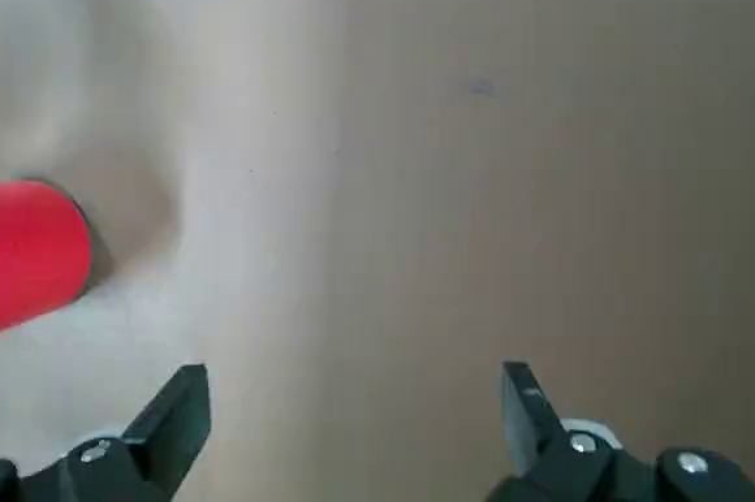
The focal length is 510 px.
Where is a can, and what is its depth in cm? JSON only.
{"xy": [21, 255], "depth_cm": 55.8}
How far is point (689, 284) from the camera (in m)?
0.64
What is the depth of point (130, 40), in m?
0.66
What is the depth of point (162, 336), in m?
0.69
